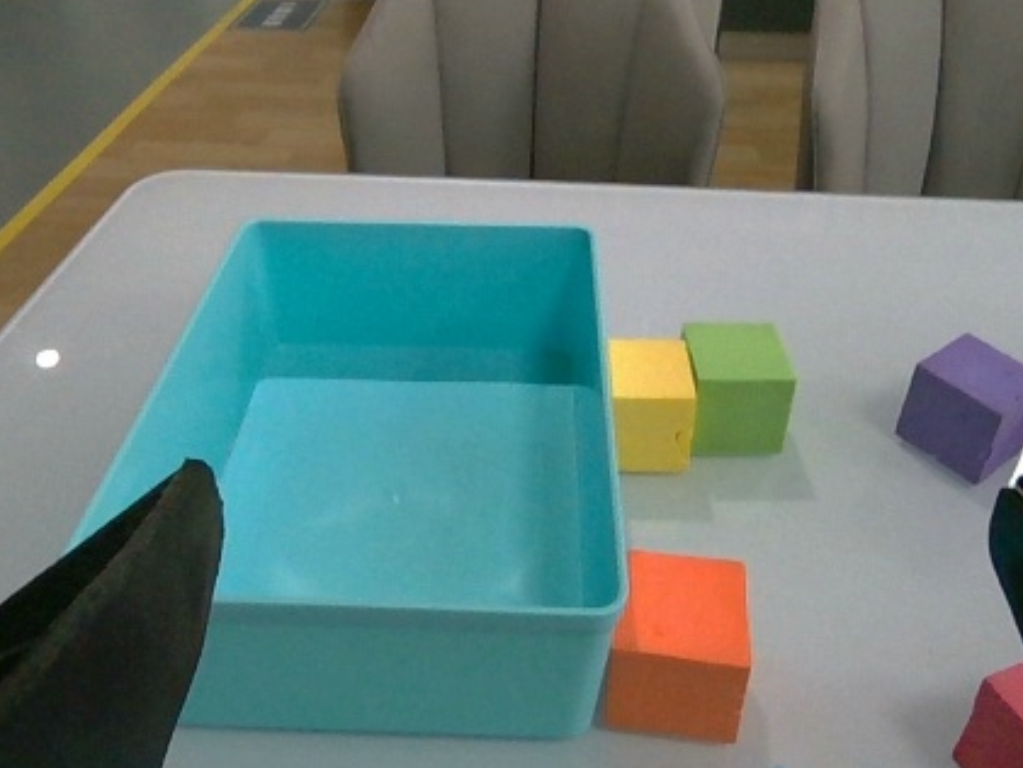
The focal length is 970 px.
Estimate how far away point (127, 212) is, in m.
0.886
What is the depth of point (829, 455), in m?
0.611
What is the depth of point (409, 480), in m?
0.583
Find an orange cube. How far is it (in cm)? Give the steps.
Pixel: (681, 640)
Endpoints: (670, 735), (693, 557)
Apparent span = √((693 − 670)² + (735 − 557)²) = 179 px
Physical span ≈ 8.0 cm
Depth = focal length × physical span / apparent span = 970 × 8.0 / 179 = 43.4 cm
